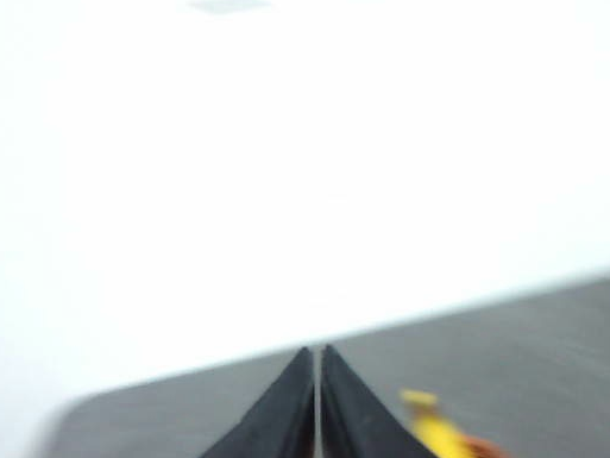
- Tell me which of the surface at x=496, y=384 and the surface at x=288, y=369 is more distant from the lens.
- the surface at x=496, y=384
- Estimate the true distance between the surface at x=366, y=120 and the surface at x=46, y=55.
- about 40.0 centimeters
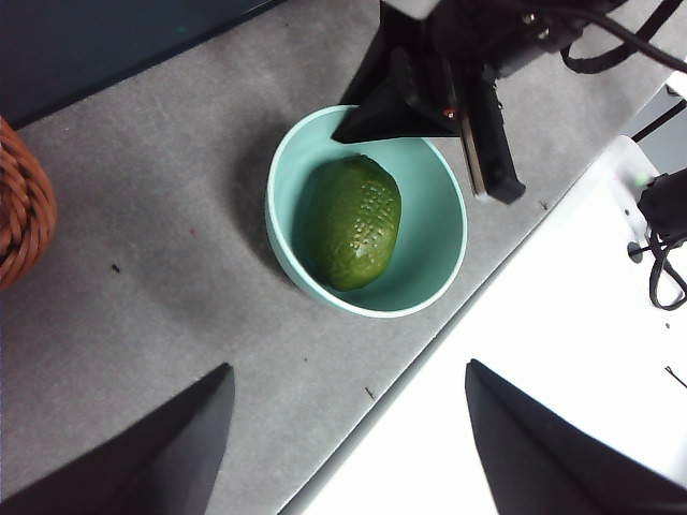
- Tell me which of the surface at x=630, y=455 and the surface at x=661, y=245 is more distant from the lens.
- the surface at x=661, y=245
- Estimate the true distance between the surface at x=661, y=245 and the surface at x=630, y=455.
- about 19.0 centimeters
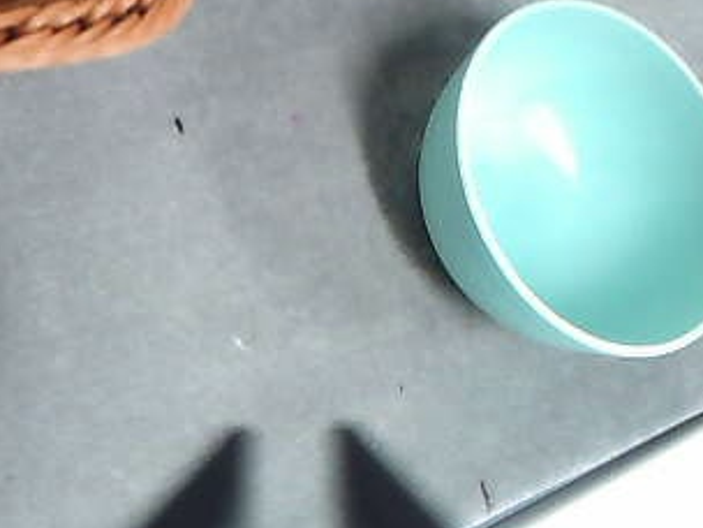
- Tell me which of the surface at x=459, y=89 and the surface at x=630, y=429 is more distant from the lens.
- the surface at x=630, y=429
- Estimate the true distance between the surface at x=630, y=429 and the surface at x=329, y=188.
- about 14.7 centimeters
